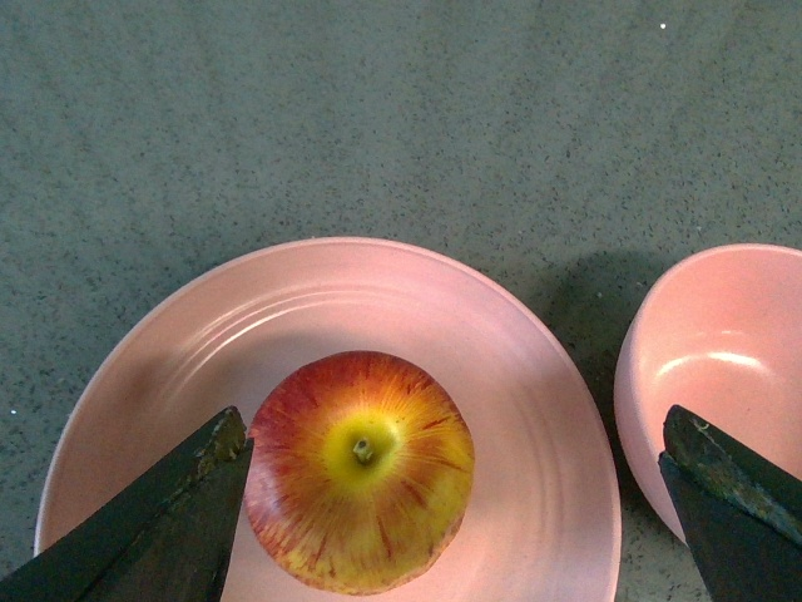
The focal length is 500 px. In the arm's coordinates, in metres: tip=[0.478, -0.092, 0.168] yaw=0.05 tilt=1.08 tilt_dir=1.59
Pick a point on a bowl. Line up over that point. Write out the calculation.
Bowl: at (714, 337)
Spot straight below the gripper: (417, 469)
Gap right in the picture ≈ 0.149 m
Gap up in the picture ≈ 0.079 m
Picture right, in the arm's axes = (cos(yaw), sin(yaw)) = (cos(0.05), sin(0.05)) = (0.999, 0.050)
Picture up, in the arm's axes = (-sin(yaw), cos(yaw)) = (-0.050, 0.999)
Move = gap right × picture right + gap up × picture up = 0.149 × (0.999, 0.050) + 0.079 × (-0.050, 0.999) = (0.145, 0.086) m
Target = tip + move = (0.478, -0.092) + (0.145, 0.086) = (0.623, -0.006) m
Length of the move = √(0.145² + 0.086²) = 0.169 m
Lined up already (within 0.02 m)? 0.169 ≥ 0.02, so no
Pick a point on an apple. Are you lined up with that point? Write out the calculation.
Apple: at (360, 479)
Spot straight below the gripper: (417, 469)
Gap right in the picture ≈ -0.015 m
Gap up in the picture ≈ -0.003 m
Picture right, in the arm's axes = (cos(yaw), sin(yaw)) = (cos(0.05), sin(0.05)) = (0.999, 0.050)
Picture up, in the arm's axes = (-sin(yaw), cos(yaw)) = (-0.050, 0.999)
Move = gap right × picture right + gap up × picture up = -0.015 × (0.999, 0.050) + (-0.003) × (-0.050, 0.999) = (-0.015, -0.004) m
Target = tip + move = (0.478, -0.092) + (-0.015, -0.004) = (0.463, -0.096) m
Length of the move = √((-0.015)² + (-0.004)²) = 0.016 m
Lined up (within 0.02 m)? 0.016 < 0.02, so yes
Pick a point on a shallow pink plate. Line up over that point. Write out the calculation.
Shallow pink plate: at (539, 538)
Spot straight below the gripper: (417, 469)
Gap right in the picture ≈ 0.054 m
Gap up in the picture ≈ -0.010 m
Picture right, in the arm's axes = (cos(yaw), sin(yaw)) = (cos(0.05), sin(0.05)) = (0.999, 0.050)
Picture up, in the arm's axes = (-sin(yaw), cos(yaw)) = (-0.050, 0.999)
Move = gap right × picture right + gap up × picture up = 0.054 × (0.999, 0.050) + (-0.010) × (-0.050, 0.999) = (0.054, -0.007) m
Target = tip + move = (0.478, -0.092) + (0.054, -0.007) = (0.532, -0.099) m
Length of the move = √(0.054² + (-0.007)²) = 0.054 m
Lined up already (within 0.02 m)? 0.054 ≥ 0.02, so no
